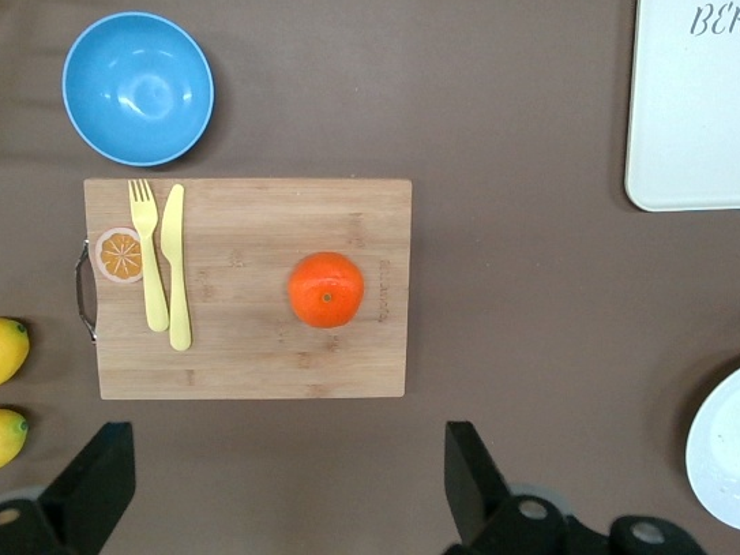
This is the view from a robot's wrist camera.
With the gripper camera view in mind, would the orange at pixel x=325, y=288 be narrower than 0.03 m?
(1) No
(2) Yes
(1)
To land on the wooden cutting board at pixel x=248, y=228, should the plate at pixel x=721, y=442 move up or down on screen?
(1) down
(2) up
(2)
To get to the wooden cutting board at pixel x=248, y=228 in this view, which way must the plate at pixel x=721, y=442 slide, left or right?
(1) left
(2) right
(1)
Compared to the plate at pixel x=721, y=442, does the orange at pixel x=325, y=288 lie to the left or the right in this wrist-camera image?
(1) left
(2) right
(1)
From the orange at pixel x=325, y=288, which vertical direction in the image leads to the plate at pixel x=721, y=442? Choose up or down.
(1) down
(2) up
(1)
